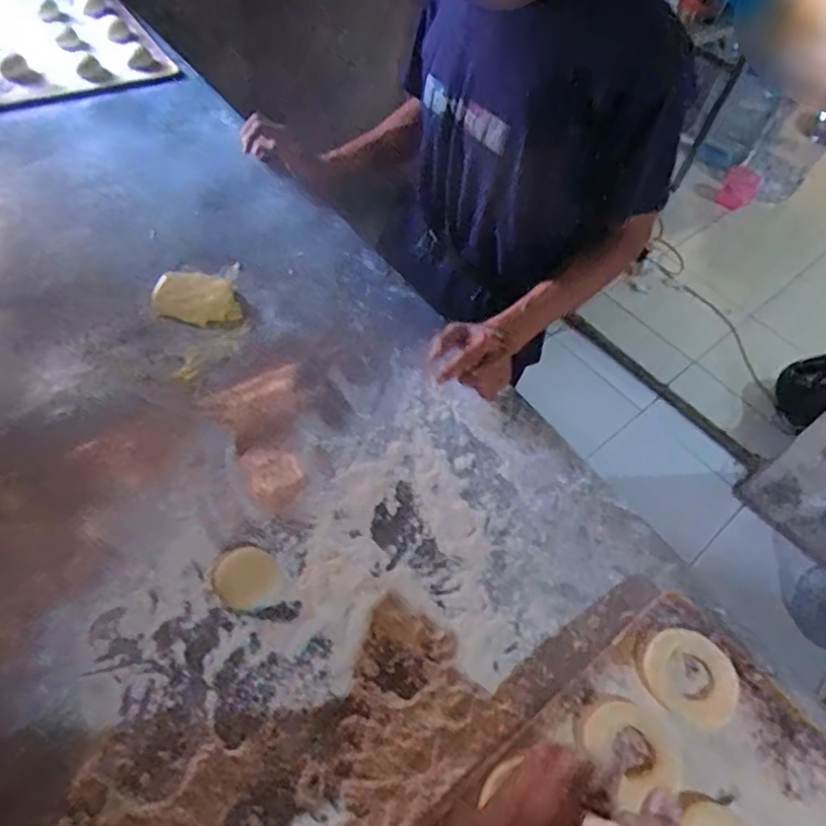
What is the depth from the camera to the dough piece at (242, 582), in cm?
58.6
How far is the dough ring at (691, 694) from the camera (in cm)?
53.4
